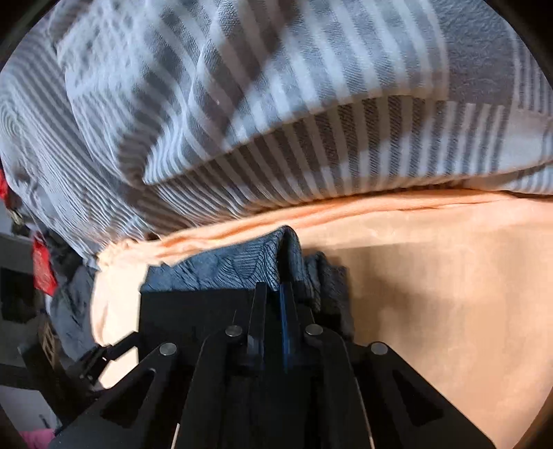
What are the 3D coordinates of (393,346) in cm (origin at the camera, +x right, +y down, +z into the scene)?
(10.5, 9.7, 14.3)

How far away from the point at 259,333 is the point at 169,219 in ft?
0.811

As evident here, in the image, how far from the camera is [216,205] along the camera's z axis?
221 mm

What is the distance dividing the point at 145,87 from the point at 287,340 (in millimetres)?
158

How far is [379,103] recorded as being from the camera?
3.31 inches

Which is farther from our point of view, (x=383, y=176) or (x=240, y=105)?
(x=383, y=176)

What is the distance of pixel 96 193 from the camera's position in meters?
0.231

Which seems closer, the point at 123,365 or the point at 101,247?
the point at 123,365

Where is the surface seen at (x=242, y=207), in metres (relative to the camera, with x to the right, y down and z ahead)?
(-0.030, -0.027, 0.216)

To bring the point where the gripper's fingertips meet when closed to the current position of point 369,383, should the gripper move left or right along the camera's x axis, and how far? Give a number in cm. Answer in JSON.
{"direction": "right", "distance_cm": 3.2}

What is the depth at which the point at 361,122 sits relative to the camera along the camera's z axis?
0.098m

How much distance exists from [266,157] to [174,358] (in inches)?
5.02

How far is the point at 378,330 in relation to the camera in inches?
6.08

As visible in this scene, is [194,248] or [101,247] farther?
[101,247]

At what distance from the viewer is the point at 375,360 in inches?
2.31

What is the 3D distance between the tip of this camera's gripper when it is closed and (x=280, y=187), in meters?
0.087

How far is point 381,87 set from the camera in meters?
0.070

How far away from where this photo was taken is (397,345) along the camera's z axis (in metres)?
0.142

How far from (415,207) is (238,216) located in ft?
0.618

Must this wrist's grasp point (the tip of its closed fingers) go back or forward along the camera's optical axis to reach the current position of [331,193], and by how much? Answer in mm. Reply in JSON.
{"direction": "forward", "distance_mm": 55}

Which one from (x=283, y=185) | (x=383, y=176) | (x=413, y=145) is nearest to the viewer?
(x=413, y=145)

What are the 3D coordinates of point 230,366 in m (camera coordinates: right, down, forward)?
(-0.014, 0.046, 0.062)

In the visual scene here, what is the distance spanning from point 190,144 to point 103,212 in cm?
27.9

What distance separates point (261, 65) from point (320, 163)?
77 millimetres

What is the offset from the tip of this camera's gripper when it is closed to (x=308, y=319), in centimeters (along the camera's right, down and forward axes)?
(1.5, 0.1, -4.2)

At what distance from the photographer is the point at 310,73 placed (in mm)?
77

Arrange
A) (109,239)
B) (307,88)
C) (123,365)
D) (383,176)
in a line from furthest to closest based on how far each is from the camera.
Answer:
1. (109,239)
2. (123,365)
3. (383,176)
4. (307,88)
